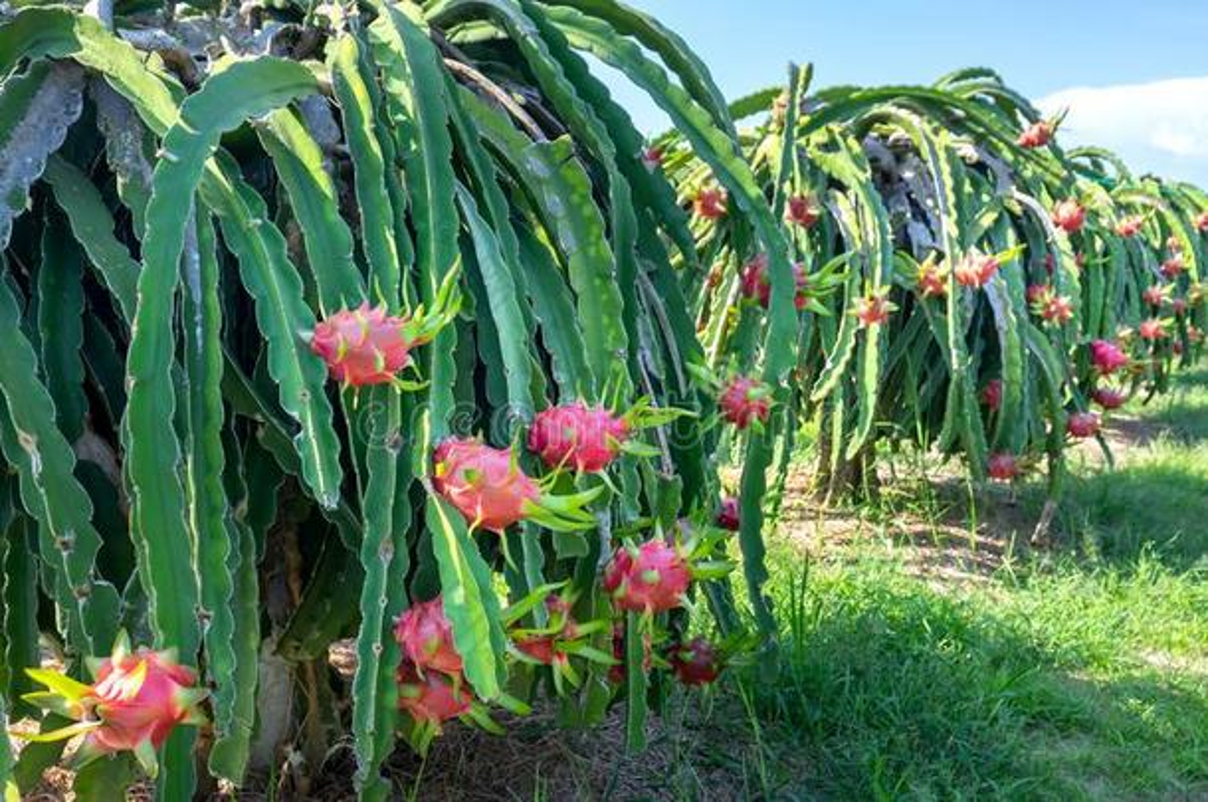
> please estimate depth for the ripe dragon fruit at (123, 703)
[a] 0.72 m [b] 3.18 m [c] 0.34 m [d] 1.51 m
d
